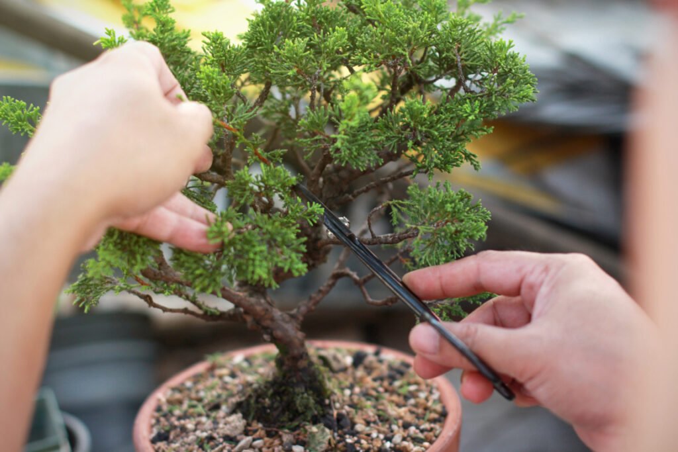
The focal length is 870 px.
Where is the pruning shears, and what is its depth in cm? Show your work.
Pixel: (402, 289)
Endpoints: (294, 186), (512, 399)
Apparent span = sqrt((512 - 294)^2 + (399 - 186)^2) = 305 px
Physical span: about 15.5 cm
Depth = focal length * physical span / apparent span = 870 * 15.5 / 305 = 44.2 cm
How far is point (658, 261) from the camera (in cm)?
31.0
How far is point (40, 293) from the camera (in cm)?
35.1
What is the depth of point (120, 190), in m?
0.368
